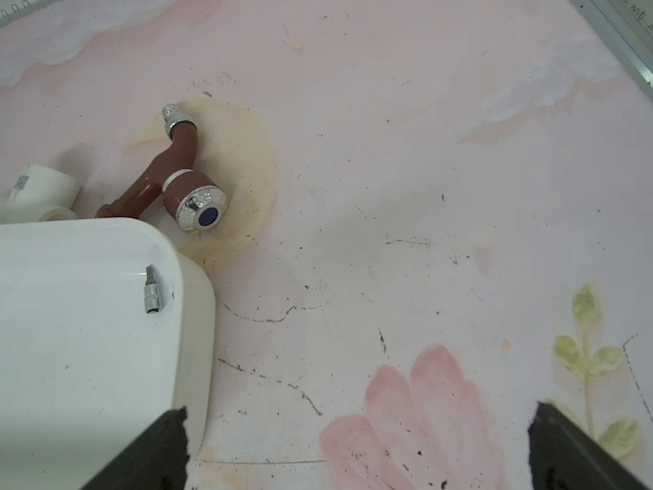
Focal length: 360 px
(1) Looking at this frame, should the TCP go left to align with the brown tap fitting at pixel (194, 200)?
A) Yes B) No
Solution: A
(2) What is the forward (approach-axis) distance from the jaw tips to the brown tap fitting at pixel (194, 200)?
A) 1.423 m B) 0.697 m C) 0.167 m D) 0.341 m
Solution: C
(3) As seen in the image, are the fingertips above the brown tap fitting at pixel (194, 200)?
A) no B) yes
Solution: A
